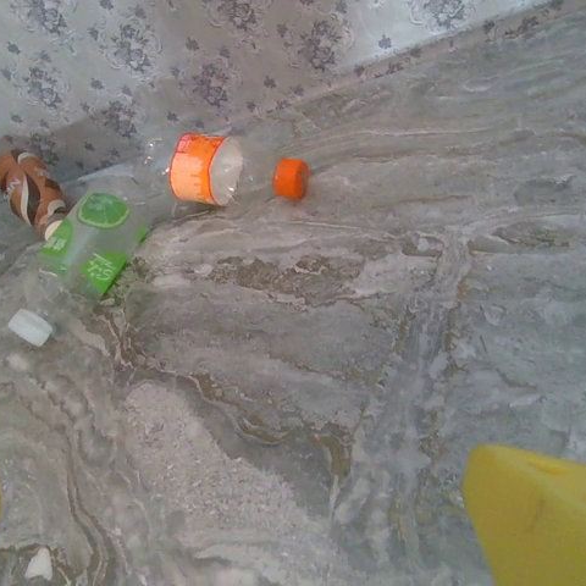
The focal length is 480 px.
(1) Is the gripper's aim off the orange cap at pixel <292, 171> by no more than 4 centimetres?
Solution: Nope.
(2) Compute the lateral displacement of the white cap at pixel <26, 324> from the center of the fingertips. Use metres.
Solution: left: 0.160
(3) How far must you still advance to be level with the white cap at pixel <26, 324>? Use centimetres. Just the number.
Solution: 26.7
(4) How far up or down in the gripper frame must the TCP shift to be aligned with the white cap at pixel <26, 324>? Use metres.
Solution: down: 0.114
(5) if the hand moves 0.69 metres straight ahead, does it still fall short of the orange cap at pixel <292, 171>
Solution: Nope.
